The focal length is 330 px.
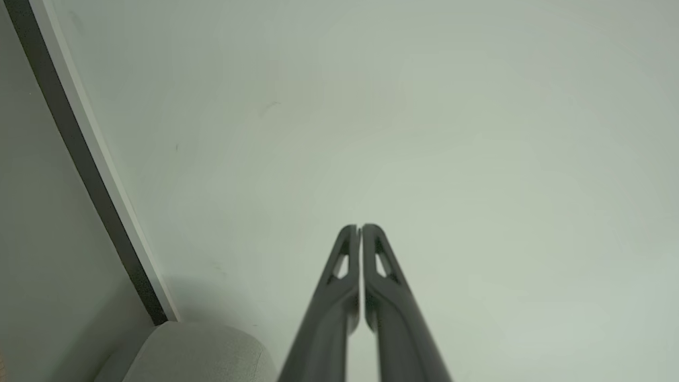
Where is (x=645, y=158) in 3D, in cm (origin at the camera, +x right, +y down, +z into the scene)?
(56.0, -6.1, 56.3)

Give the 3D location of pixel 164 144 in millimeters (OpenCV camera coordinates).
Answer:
(-311, -82, 596)

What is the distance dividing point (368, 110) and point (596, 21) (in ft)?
1.196

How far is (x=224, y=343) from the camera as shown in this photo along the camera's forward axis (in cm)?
65.4

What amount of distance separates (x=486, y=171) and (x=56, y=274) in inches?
30.94

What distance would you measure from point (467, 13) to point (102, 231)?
0.783 metres

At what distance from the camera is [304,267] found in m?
0.723

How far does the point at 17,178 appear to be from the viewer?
1.643ft

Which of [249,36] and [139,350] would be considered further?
[139,350]

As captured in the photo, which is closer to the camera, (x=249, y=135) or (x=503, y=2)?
(x=503, y=2)

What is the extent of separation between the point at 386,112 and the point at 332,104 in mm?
91

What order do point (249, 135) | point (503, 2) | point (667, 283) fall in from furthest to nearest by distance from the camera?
point (667, 283) → point (249, 135) → point (503, 2)

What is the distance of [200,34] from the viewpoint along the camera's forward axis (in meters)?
0.505

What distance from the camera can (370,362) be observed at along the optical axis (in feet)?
2.556

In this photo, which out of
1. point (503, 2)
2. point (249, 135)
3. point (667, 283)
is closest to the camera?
point (503, 2)

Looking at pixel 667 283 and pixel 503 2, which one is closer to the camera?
pixel 503 2

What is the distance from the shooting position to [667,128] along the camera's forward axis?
1.753 feet

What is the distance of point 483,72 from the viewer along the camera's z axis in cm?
51.5

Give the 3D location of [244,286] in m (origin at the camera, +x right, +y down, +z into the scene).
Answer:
(-0.221, 0.223, 0.761)

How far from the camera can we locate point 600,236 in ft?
2.121

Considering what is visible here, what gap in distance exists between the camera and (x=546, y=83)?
20.31 inches

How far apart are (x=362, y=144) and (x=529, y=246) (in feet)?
1.389

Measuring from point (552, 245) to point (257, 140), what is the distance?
0.634 m
